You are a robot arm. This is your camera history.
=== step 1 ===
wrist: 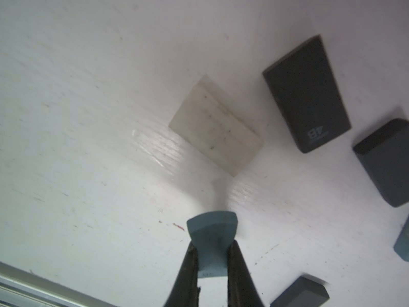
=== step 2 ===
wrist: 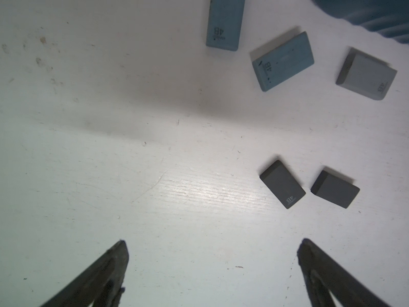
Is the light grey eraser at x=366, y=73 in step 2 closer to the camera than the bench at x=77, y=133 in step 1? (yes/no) No.
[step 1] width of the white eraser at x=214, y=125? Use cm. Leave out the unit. 3.0
